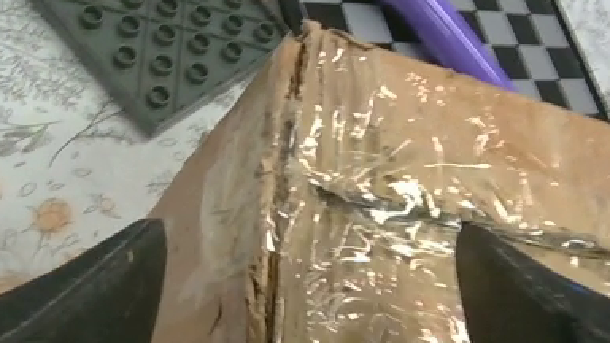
how much distance between gripper fingers and the box at x=308, y=319
I need it in mm. Answer: 19
